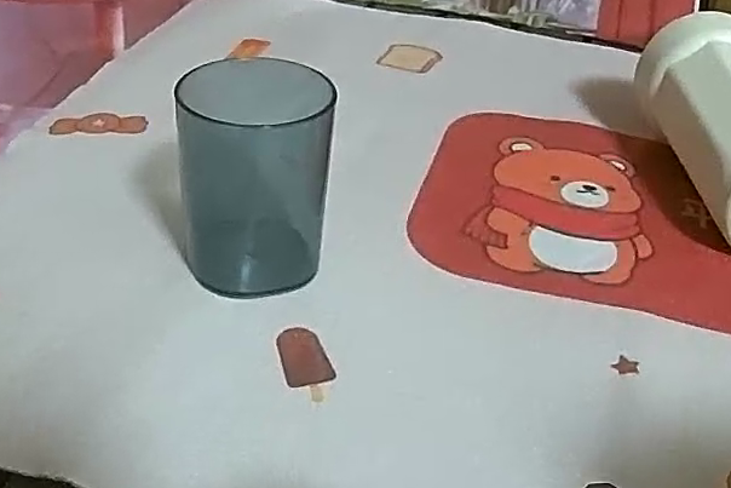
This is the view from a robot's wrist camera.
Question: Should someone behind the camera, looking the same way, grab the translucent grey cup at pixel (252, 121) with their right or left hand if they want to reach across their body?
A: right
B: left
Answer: A

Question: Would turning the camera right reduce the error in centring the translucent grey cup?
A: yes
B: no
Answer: B

